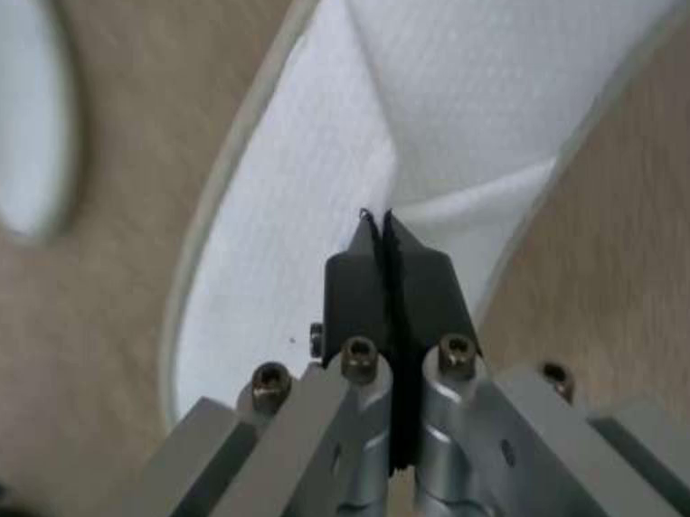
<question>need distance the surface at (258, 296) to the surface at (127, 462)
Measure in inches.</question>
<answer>6.2 in</answer>
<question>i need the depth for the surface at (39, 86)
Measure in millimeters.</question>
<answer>284 mm</answer>
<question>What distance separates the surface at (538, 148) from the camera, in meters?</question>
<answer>0.195 m</answer>
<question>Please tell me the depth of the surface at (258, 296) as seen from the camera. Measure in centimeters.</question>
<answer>24.6 cm</answer>
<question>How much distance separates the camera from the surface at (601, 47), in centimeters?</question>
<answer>18.3 cm</answer>
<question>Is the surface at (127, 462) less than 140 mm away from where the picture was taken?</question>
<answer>No</answer>
